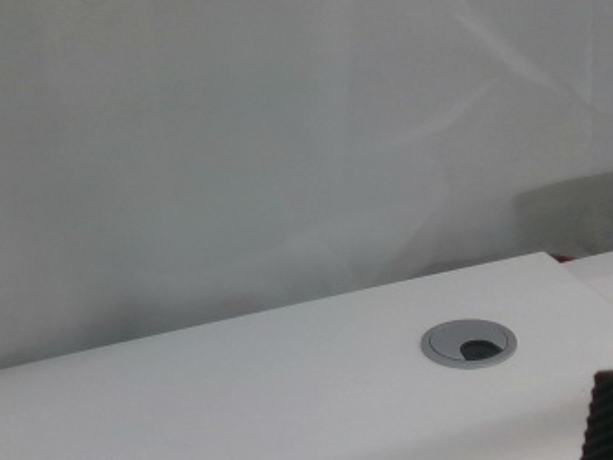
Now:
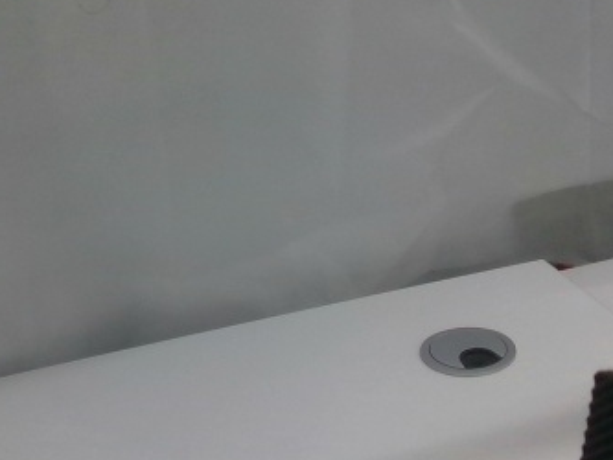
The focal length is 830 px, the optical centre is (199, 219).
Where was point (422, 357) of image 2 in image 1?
[423, 350]
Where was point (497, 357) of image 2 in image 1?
[498, 349]
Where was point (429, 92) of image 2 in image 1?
[431, 84]
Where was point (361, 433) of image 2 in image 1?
[362, 425]
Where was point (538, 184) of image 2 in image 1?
[540, 176]
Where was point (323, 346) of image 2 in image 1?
[323, 339]
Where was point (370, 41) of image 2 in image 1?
[372, 32]
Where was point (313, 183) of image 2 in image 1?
[314, 175]
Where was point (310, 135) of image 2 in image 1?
[311, 127]
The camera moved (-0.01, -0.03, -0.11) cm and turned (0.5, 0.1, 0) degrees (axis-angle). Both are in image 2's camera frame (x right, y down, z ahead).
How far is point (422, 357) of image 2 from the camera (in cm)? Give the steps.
In image 1: (423, 350)
Lens distortion: small
Without the rotation = (423, 350) rotated by (-0.5, -0.1, 0) degrees = (422, 357)
Disparity in x = 422 − 422 = 0 px, too small to triangulate
Estimated depth ≈ 52.6 cm
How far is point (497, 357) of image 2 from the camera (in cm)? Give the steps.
In image 1: (498, 349)
Lens distortion: small
Without the rotation = (498, 349) rotated by (-0.5, -0.1, 0) degrees = (497, 356)
Disparity in y = 356 − 357 = -1 px, too small to triangulate
Estimated depth ≈ 51.2 cm
